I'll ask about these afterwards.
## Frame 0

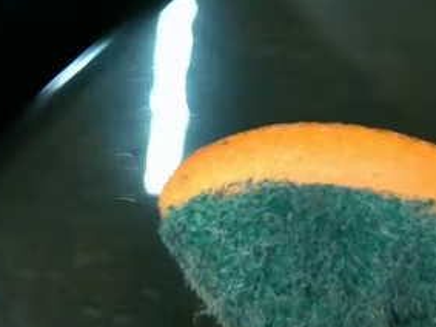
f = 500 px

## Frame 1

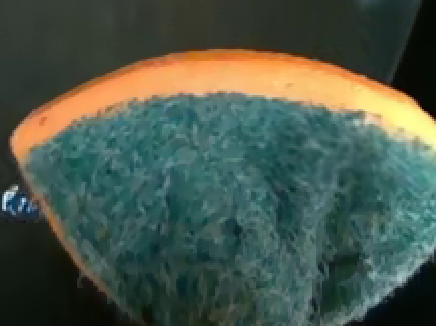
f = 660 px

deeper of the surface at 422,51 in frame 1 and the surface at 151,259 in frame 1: The surface at 422,51 in frame 1.
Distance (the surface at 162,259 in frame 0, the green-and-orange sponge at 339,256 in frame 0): 0.105m.
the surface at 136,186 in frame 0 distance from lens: 0.168m.
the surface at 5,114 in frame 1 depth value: 0.130m.
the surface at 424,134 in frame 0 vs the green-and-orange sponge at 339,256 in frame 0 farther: The surface at 424,134 in frame 0.
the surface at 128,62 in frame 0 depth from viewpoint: 0.174m.
